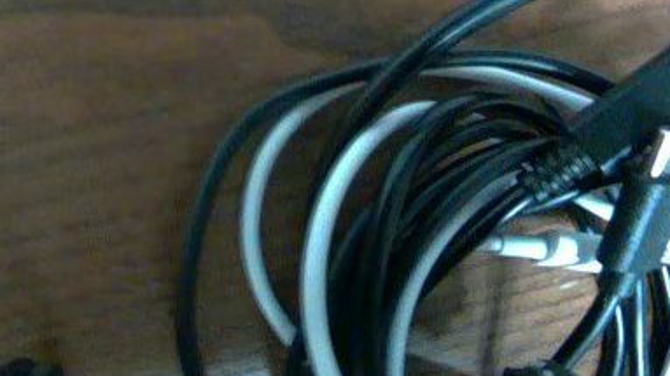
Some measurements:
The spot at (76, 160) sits 9.1 cm from the camera.
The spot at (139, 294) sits 9.6 cm from the camera.
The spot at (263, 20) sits 9.6 cm from the camera.
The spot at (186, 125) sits 9.5 cm from the camera.
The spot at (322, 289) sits 8.1 cm from the camera.
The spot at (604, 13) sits 11.4 cm from the camera.
